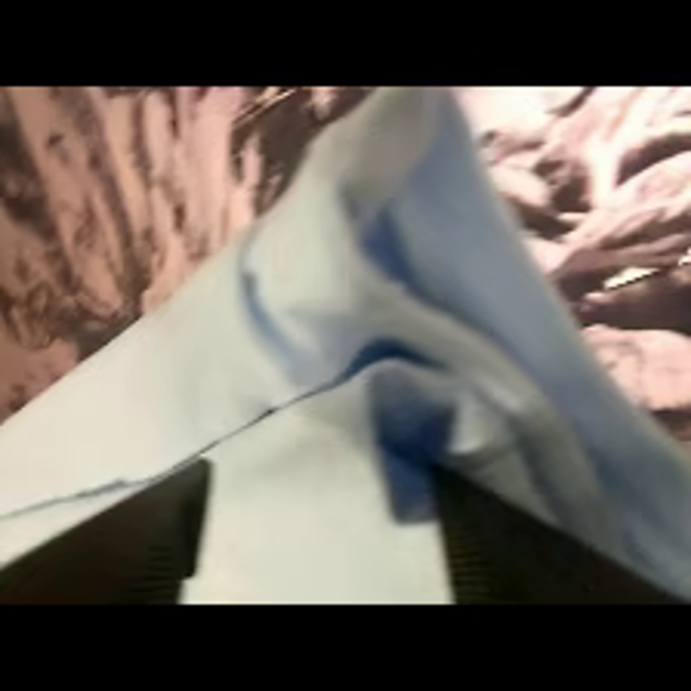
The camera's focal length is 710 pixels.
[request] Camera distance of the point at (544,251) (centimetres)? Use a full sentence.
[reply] The point at (544,251) sits 17.0 centimetres from the camera.
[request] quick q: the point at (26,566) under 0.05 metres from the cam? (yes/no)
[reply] No
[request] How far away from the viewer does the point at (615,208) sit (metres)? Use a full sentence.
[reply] The camera is separated from the point at (615,208) by 0.154 metres.
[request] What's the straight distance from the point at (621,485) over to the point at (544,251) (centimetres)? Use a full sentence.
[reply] Going straight from the point at (621,485) to the point at (544,251) covers 6.0 centimetres.
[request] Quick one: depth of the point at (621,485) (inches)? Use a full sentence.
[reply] Looking through the camera, the point at (621,485) is about 6.8 inches away.
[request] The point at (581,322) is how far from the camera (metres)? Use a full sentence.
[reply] The camera is separated from the point at (581,322) by 0.174 metres.
